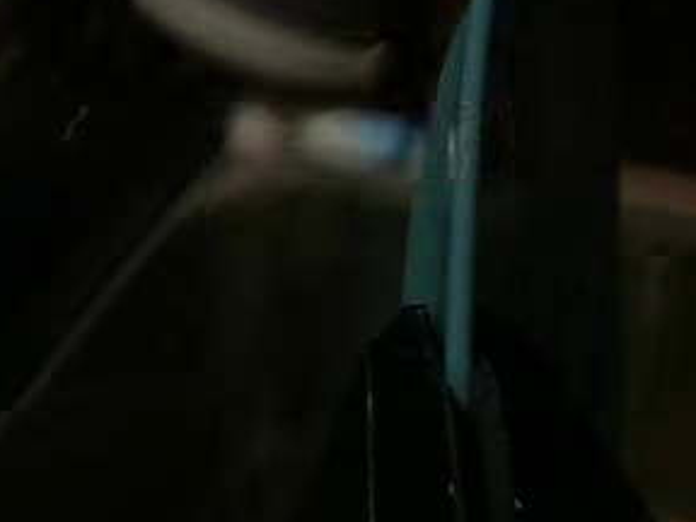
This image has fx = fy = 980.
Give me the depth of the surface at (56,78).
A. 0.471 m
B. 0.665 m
A
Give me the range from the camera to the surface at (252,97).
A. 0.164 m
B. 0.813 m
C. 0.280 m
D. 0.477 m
D
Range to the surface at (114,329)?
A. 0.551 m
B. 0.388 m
B
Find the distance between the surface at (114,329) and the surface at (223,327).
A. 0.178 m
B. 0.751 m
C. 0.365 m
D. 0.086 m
D
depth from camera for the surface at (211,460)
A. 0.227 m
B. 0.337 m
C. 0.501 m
C
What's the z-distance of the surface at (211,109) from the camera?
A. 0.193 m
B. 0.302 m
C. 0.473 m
C
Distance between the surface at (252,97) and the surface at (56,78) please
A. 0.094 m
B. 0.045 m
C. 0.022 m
A
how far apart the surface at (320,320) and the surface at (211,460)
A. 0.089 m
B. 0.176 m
A
